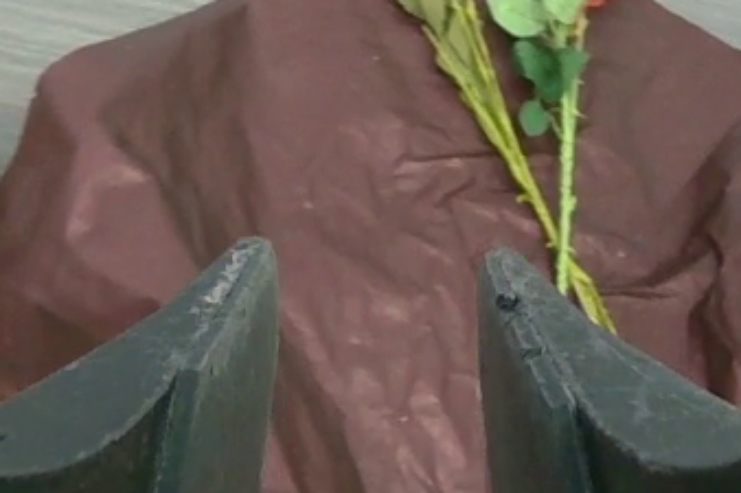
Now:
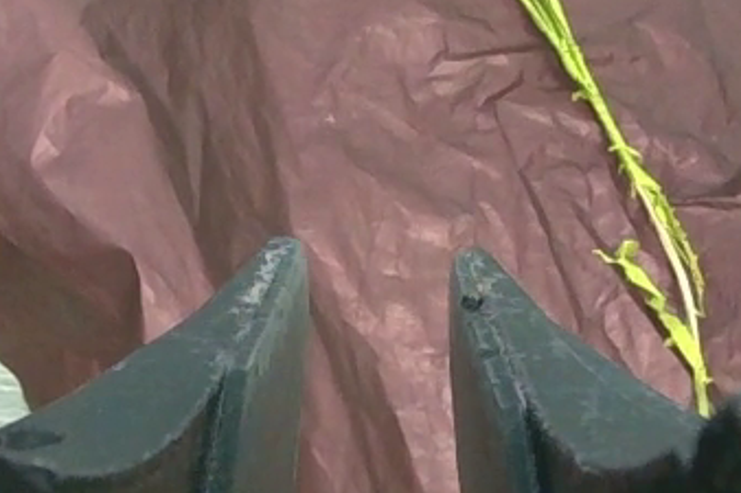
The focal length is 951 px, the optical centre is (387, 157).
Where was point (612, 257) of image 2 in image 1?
hidden
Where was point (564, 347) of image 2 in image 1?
on the gripper
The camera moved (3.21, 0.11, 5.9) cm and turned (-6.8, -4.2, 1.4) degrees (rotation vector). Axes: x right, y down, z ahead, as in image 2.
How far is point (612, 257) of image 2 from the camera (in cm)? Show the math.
Same point in image 1: hidden, so can't triangulate
Depth ≈ 42.7 cm
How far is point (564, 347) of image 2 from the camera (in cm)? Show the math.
Same point in image 1: it moves with the camera, so can't triangulate
Depth ≈ 10.0 cm
